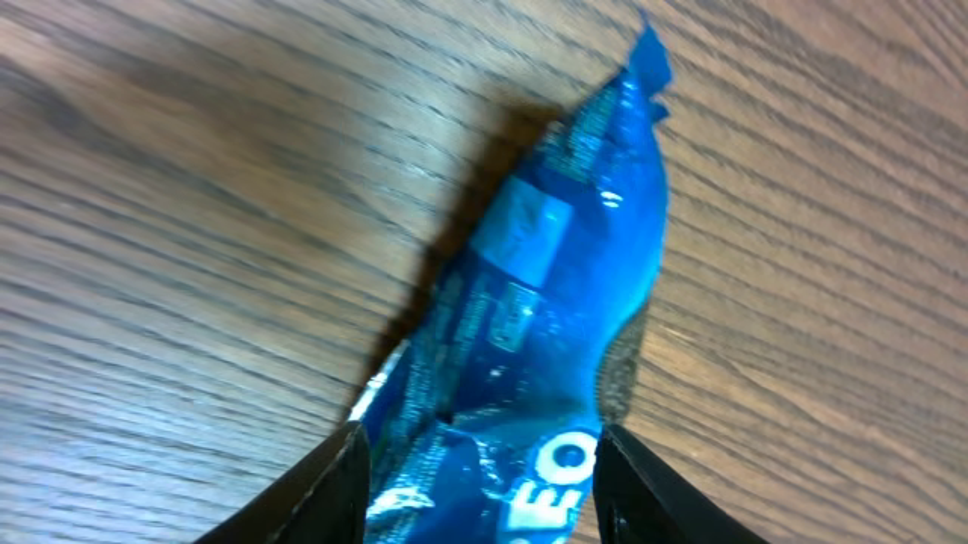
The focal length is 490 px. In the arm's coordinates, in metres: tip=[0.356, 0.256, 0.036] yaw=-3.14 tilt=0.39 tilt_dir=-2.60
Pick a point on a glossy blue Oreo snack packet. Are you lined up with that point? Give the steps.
Glossy blue Oreo snack packet: pixel (560, 287)
Spot straight below the gripper: (454, 410)
Gap right in the image ≈ 0.024 m
Gap up in the image ≈ 0.027 m
Image right, in the arm's axes = (cos(yaw), sin(yaw)) = (cos(-3.14), sin(-3.14)) = (-1.000, -0.002)
Image up, in the arm's axes = (-sin(yaw), cos(yaw)) = (0.002, -1.000)
Move = gap right * image right + gap up * image up = 0.024 * (-1.000, -0.002) + 0.027 * (0.002, -1.000) = (-0.024, -0.027) m
Target = tip + move = (0.356, 0.256) + (-0.024, -0.027) = (0.332, 0.229) m
Length of the move = sqrt((-0.024)^2 + (-0.027)^2) = 0.036 m
Lined up (within 0.02 m)? 0.036 >= 0.02, so no
